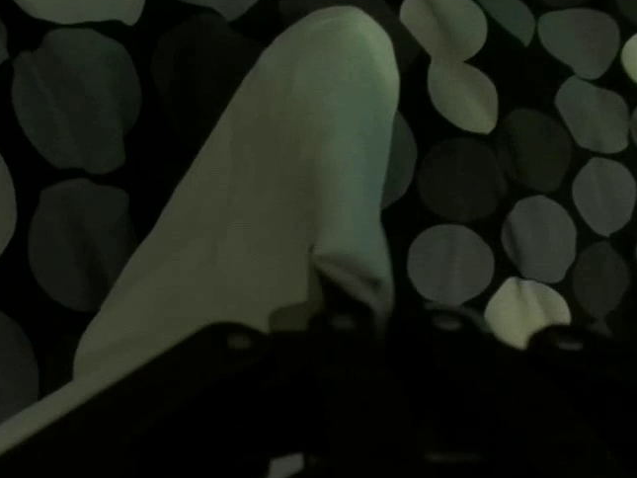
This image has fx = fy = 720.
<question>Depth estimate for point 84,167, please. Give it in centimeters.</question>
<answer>37.0 cm.</answer>
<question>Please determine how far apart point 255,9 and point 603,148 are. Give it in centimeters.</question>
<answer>Roughly 23.5 cm.</answer>
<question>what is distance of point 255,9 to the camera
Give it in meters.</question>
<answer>I'd say 0.423 m.</answer>
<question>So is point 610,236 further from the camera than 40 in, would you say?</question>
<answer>No.</answer>
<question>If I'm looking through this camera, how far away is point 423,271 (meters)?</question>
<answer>I'd say 0.448 m.</answer>
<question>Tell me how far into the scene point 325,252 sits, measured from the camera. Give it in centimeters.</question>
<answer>It's about 15.6 cm away.</answer>
